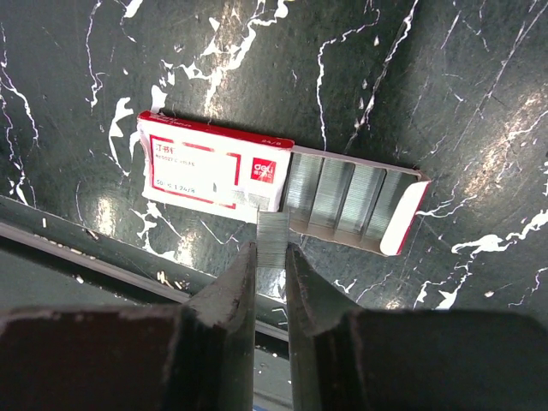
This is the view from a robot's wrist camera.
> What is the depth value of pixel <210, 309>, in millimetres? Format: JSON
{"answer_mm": 77}
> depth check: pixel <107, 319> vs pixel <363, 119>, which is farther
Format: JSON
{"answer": "pixel <363, 119>"}
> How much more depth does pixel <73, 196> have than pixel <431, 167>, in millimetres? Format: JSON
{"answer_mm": 45}
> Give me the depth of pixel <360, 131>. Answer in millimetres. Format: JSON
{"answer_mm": 138}
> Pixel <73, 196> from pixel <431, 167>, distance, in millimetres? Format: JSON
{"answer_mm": 183}
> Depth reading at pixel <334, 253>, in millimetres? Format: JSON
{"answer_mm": 169}
